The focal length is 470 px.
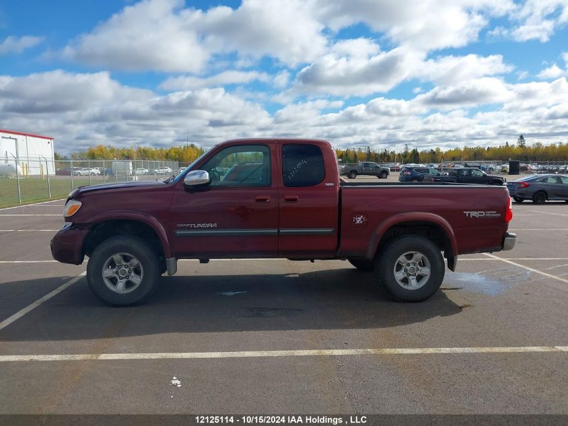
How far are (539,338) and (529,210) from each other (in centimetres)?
1523

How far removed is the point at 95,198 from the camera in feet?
18.3

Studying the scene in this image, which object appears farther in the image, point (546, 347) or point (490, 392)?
point (546, 347)

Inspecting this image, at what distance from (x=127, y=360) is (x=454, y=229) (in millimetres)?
4050

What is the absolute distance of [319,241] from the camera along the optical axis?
226 inches

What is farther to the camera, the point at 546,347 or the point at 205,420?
the point at 546,347

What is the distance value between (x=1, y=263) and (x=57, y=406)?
19.5ft

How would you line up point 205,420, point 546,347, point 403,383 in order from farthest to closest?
point 546,347, point 403,383, point 205,420

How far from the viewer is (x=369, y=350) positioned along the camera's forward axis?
439 centimetres

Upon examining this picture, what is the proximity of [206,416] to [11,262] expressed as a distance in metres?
6.73

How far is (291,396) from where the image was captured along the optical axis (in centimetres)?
352

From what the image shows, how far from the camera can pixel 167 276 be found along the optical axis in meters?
7.48

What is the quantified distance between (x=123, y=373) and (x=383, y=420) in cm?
215

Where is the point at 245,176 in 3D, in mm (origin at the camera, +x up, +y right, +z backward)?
(449, -478, -5762)

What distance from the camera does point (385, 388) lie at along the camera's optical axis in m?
3.65

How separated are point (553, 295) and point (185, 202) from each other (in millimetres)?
4989

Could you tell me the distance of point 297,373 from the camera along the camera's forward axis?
391 cm

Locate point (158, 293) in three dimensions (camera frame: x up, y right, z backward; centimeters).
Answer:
(-110, -171, -636)

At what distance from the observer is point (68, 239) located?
5.63 metres

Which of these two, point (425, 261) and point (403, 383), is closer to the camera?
point (403, 383)

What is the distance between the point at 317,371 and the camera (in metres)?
3.95

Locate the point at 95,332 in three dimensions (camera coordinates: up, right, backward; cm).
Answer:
(-125, -196, -486)

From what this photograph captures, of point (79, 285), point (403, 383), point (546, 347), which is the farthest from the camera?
point (79, 285)
